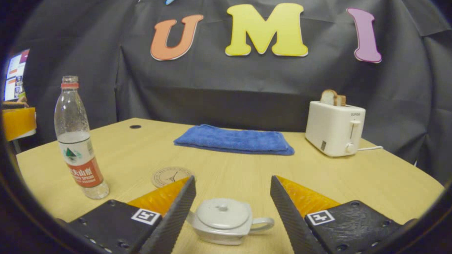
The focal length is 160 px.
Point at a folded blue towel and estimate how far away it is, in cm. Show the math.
Pixel: (234, 140)
Opposite edges: (182, 134), (290, 146)
Size in pixels = √((290 − 182)² + (146 − 134)²) = 109 px
Physical size ≈ 33.3 cm
Distance from the camera = focal length × physical size ÷ size in pixels = 160 × 33.3 ÷ 109 = 48.9 cm
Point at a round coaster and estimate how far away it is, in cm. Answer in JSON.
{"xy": [171, 175], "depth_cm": 29.4}
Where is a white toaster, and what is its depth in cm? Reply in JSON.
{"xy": [335, 127], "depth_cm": 38.5}
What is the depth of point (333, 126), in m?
0.393
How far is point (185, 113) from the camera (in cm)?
75.7
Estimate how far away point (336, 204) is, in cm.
8.0
